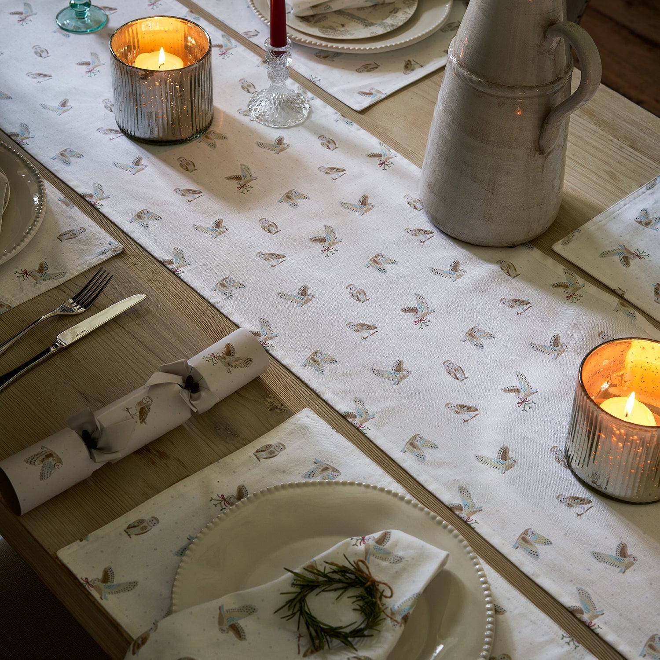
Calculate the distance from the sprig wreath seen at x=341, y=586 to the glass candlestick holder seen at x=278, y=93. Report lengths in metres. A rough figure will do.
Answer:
0.56 metres
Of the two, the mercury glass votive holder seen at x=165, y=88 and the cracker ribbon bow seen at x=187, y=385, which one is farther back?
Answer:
the mercury glass votive holder
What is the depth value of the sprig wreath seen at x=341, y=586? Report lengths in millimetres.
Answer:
787 millimetres
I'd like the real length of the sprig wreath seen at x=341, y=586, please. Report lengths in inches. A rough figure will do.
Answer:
3 inches
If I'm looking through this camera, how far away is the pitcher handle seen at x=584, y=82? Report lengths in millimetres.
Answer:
912 millimetres
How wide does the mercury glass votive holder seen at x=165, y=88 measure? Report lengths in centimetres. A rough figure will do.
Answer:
9 centimetres
